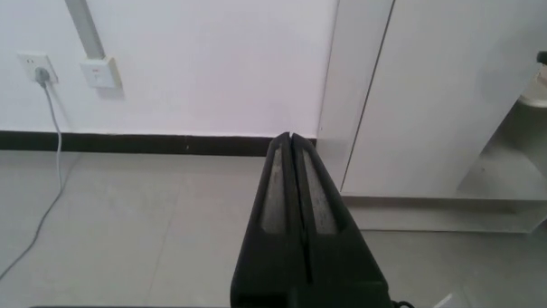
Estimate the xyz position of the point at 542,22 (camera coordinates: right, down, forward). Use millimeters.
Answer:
(333, -163, 370)

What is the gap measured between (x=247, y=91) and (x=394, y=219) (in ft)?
1.478

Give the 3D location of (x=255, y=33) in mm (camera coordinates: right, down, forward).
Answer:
(-39, -249, 608)

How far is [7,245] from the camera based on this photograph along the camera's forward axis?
0.592 meters

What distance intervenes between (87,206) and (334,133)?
58.2 cm

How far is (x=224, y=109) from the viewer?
71.7 centimetres

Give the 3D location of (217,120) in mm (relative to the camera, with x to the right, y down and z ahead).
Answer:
(-143, -85, 736)

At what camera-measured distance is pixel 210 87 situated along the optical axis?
0.680 metres

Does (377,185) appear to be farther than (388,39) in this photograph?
Yes

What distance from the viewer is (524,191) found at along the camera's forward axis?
61.2 cm

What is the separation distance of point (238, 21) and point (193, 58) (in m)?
0.127

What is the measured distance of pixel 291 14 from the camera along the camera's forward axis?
58.7cm

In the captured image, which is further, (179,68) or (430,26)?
(179,68)

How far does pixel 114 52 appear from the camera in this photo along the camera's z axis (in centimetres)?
62.1

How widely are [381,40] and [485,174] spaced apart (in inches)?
18.01

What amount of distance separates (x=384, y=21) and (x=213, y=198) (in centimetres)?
51.4

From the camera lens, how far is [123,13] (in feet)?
1.882

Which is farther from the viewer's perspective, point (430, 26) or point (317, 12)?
point (317, 12)

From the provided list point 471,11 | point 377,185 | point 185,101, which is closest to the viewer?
point 471,11

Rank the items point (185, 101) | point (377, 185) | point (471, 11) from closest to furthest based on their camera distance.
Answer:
point (471, 11), point (377, 185), point (185, 101)

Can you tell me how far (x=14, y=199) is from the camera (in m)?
0.668

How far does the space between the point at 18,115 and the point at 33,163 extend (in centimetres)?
12.6

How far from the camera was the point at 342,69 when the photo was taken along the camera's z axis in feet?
1.730
